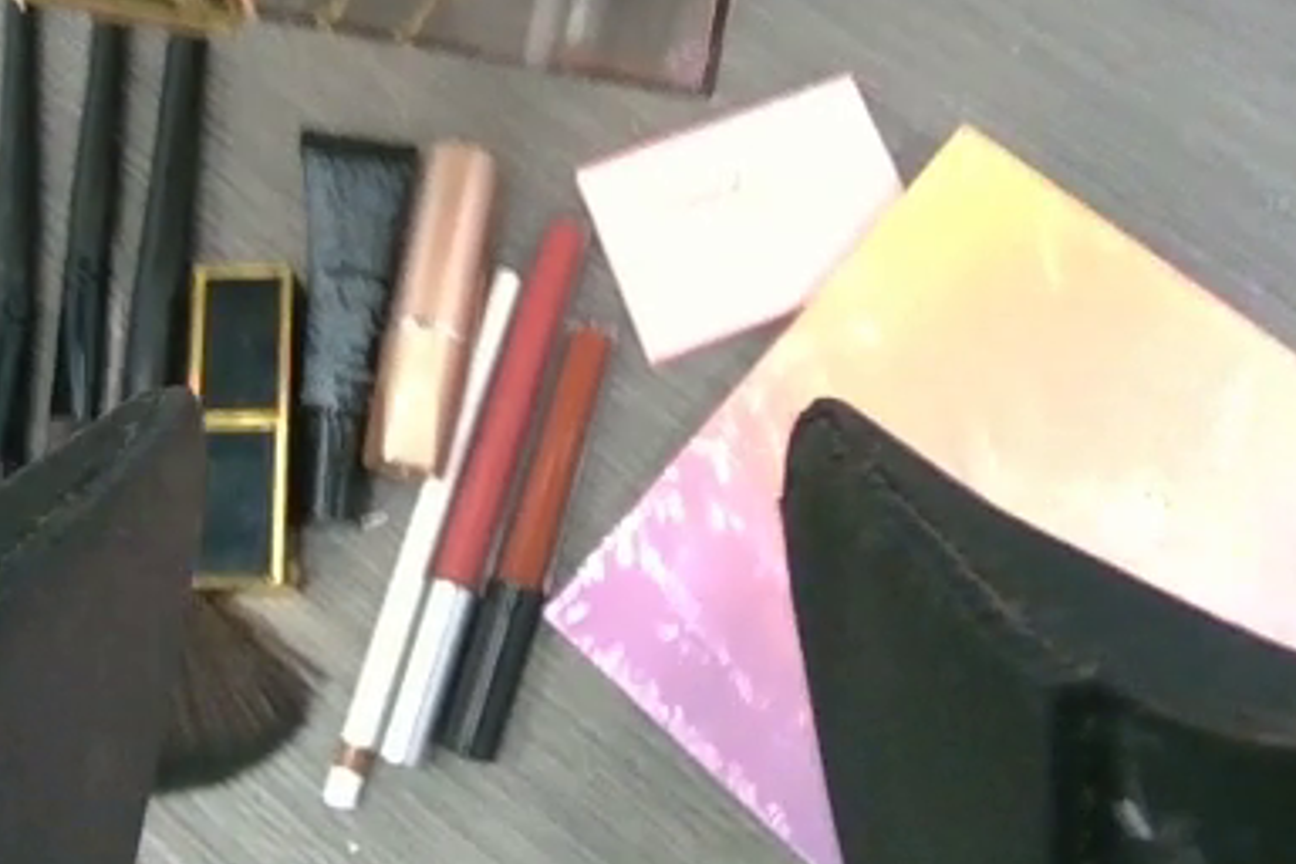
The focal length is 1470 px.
Seen from the camera, in which direction would pushing the small pink card near (x=744, y=210) sideways first bring it nearer to the black-and-gold lipstick: left or right?
left
Is there more horizontal room between the shiny pink palette and the right edge of the photo than between it and the left edge?
no
Loading items starting from the right side of the image, is the black-and-gold lipstick loaded before or after the shiny pink palette?
after
Would the centre of the photo get closer to the rose tube if the rose tube were nudged slightly rightward?
yes
After the rose tube and the small pink card near (x=744, y=210) trade places, the rose tube ends up on which side of where it started in the image, left or right?
right
